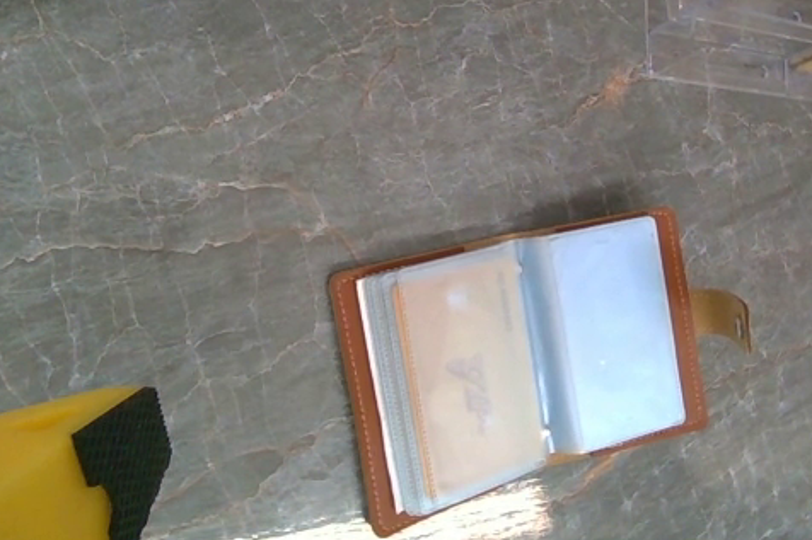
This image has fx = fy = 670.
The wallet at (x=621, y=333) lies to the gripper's right.
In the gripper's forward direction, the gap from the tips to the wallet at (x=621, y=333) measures 0.167 meters.
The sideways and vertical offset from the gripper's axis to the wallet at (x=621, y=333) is 0.057 meters to the right and 0.121 meters down.
